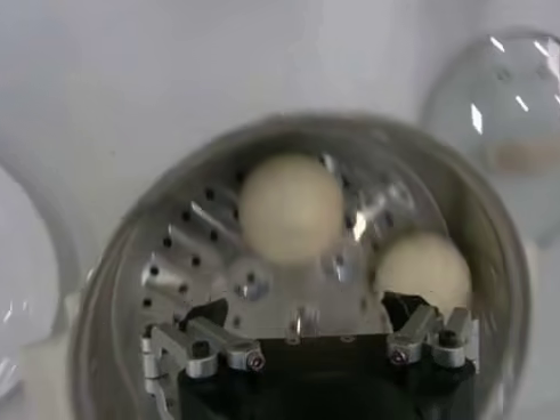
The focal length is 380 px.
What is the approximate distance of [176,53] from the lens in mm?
393

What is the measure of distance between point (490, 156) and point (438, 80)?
0.378 feet

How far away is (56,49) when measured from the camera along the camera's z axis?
1.212 ft

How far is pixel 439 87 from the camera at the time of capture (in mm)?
457

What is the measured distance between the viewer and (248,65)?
0.41 metres

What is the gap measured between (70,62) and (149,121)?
90 millimetres

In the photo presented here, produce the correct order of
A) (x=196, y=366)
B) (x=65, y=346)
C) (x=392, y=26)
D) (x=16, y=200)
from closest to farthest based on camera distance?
1. (x=196, y=366)
2. (x=65, y=346)
3. (x=16, y=200)
4. (x=392, y=26)

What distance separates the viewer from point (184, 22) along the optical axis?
389 mm

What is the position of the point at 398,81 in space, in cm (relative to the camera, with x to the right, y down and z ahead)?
(14.2, -15.4, 45.1)

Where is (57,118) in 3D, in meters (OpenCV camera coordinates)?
(-0.221, -0.091, 0.379)

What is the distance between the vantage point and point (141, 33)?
383 mm

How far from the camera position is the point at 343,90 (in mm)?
438

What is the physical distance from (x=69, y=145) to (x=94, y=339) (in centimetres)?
23.0

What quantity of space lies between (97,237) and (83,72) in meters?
0.17

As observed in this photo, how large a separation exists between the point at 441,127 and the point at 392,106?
6.6cm

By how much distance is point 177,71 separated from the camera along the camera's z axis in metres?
0.40

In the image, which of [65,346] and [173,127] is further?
[173,127]

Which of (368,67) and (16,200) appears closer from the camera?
(16,200)

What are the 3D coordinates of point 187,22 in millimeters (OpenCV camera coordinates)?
(-95, -192, 390)

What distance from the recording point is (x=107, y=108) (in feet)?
1.27

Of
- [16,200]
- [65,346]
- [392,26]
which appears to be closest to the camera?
[65,346]

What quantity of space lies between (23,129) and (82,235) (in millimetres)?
118

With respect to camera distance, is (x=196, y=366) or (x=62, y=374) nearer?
(x=196, y=366)
